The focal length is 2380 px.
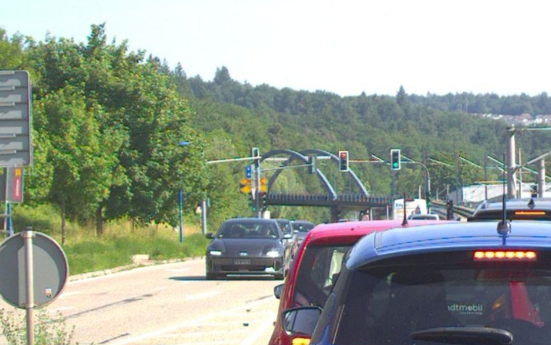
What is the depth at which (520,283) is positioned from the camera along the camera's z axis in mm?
7938

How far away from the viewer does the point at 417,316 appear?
9.07 metres

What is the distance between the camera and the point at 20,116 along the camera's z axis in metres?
63.8

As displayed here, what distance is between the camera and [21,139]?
6370 cm

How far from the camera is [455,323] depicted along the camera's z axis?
795 centimetres

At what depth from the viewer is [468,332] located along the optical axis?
29.3 ft
